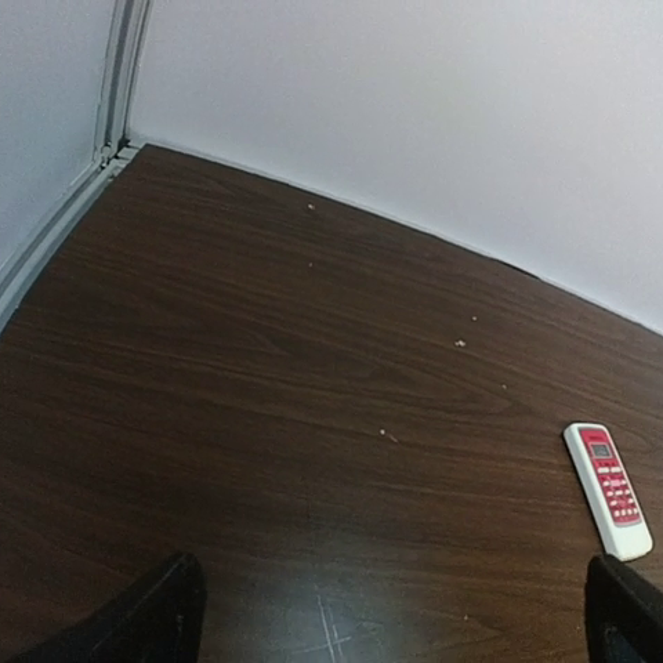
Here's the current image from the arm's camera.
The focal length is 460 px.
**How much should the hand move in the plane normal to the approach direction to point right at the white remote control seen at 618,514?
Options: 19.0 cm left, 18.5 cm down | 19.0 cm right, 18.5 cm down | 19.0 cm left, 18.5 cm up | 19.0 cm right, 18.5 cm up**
19.0 cm right, 18.5 cm down

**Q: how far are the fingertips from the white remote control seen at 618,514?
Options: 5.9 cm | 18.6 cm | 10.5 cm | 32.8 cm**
32.8 cm

